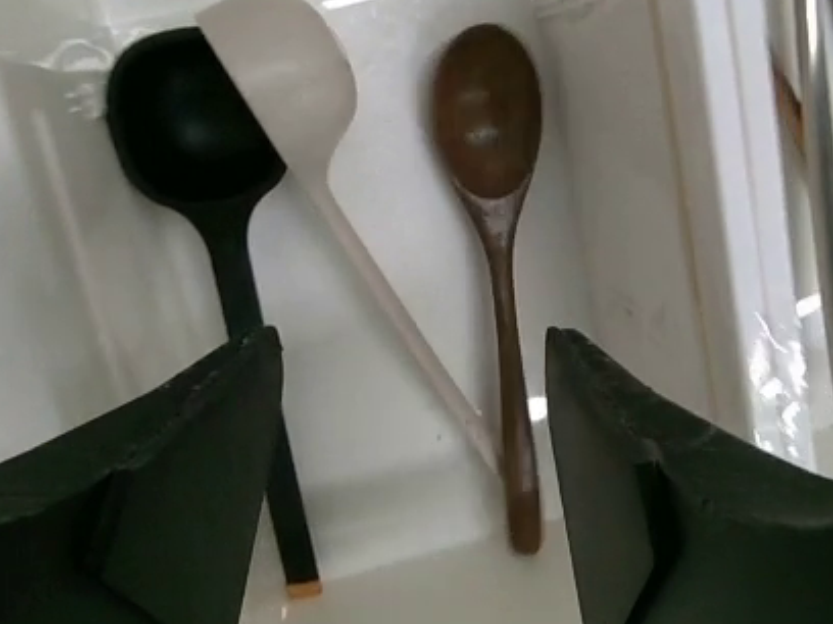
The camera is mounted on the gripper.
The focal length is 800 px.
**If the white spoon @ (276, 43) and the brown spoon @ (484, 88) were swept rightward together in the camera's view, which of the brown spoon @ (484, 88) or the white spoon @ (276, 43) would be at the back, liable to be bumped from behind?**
The white spoon.

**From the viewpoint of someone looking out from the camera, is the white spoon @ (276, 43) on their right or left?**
Left.

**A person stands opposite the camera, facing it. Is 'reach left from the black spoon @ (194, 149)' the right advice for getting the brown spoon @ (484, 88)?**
Yes.

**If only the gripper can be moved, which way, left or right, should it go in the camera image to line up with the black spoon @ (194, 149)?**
Left.

